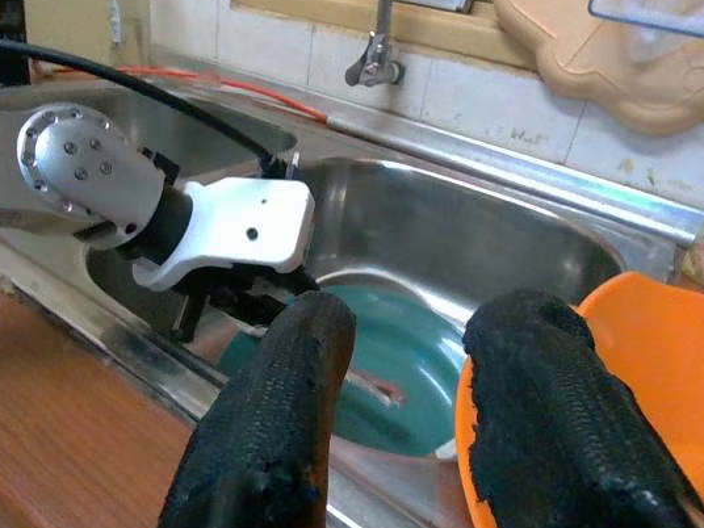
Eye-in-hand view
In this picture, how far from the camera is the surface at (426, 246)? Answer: 23.1 in.
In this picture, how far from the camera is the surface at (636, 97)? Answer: 19.6 in.
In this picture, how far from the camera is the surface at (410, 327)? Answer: 18.3 in.
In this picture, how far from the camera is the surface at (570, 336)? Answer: 3.2 in.
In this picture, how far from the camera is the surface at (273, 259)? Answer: 10.3 in.
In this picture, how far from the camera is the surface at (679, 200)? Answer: 20.3 in.
